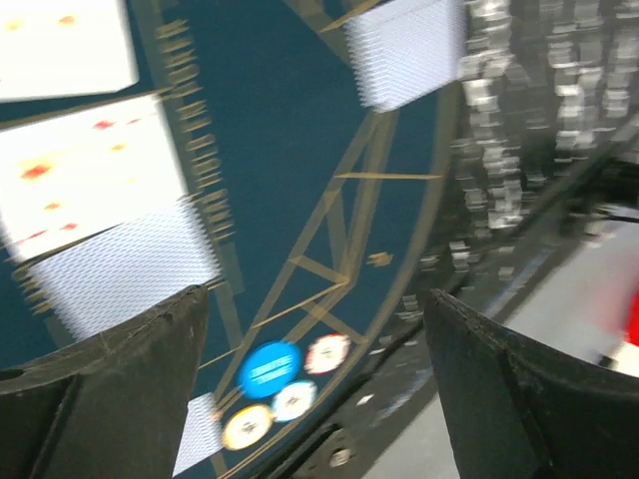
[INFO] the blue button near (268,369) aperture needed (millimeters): 56
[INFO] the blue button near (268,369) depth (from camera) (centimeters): 34.8
